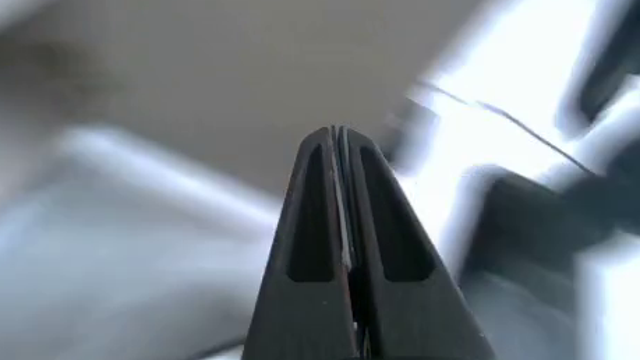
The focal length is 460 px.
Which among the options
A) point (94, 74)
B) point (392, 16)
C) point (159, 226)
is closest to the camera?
point (392, 16)

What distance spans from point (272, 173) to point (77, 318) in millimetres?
371

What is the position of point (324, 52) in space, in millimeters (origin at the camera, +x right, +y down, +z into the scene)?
(4, -133, 470)

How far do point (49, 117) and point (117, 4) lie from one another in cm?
26.3

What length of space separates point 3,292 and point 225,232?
13.98 inches

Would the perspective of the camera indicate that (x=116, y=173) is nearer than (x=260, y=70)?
No

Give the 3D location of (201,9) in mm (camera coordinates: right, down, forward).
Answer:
(-122, -175, 457)

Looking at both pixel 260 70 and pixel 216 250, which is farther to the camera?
pixel 216 250

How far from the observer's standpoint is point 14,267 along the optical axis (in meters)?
0.68

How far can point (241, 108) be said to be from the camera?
22.46 inches

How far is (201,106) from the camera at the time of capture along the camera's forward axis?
0.59 m

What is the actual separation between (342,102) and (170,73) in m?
0.21

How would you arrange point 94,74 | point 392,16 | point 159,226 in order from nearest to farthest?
point 392,16 → point 94,74 → point 159,226

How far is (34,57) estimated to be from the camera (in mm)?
601

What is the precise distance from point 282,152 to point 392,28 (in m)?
0.26

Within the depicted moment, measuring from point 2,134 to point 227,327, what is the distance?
1.468ft

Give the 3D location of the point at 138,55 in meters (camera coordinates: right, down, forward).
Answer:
(-0.217, -0.149, 0.530)

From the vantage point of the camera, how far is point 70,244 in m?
0.73

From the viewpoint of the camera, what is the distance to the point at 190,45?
0.50 meters

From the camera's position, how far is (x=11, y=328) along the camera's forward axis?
645mm

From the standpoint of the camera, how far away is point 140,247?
0.77 metres

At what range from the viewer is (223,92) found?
55.5 centimetres
